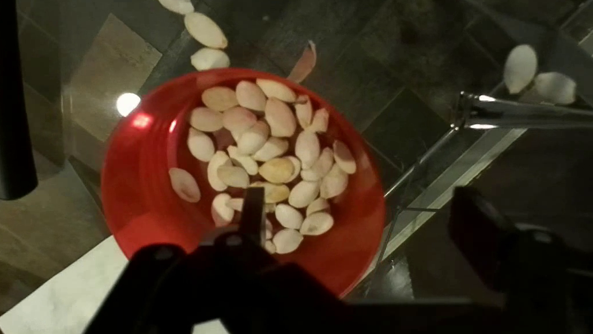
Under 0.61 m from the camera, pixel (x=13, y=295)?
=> Yes.
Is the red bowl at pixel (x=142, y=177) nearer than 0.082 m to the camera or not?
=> No.
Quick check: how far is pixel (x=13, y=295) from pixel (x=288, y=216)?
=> Around 0.212 m.
